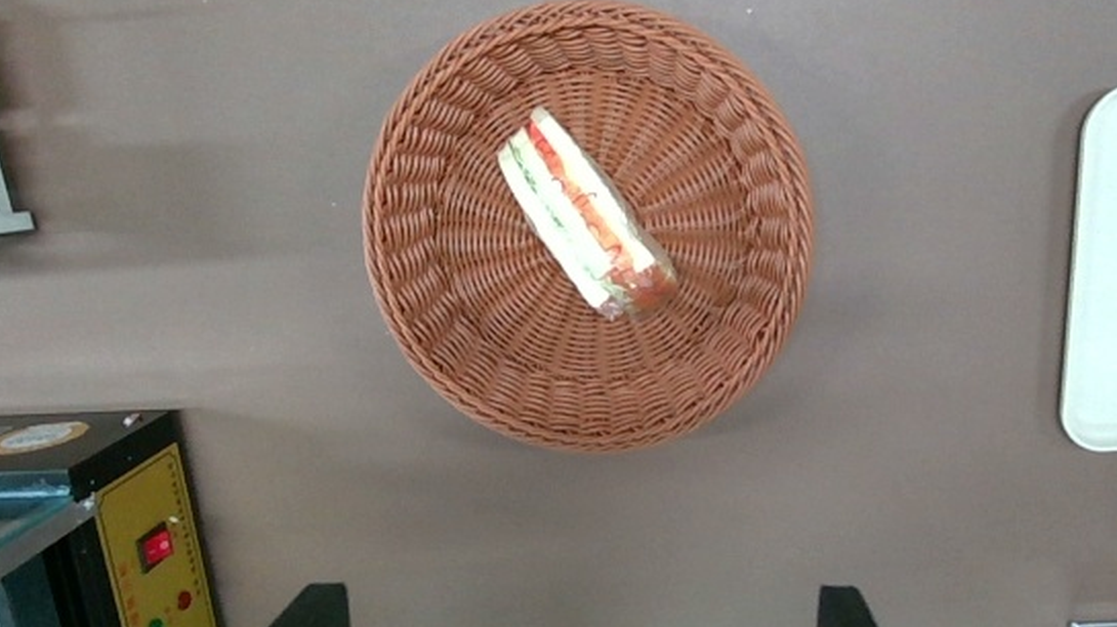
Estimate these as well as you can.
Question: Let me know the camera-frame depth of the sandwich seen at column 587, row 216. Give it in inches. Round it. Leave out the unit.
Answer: 18

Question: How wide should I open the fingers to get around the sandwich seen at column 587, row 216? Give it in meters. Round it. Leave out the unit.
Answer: 0.05

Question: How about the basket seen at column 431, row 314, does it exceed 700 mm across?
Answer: no

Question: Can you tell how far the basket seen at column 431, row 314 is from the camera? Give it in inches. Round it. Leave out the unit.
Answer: 22

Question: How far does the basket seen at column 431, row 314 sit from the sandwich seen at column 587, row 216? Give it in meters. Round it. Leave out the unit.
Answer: 0.16

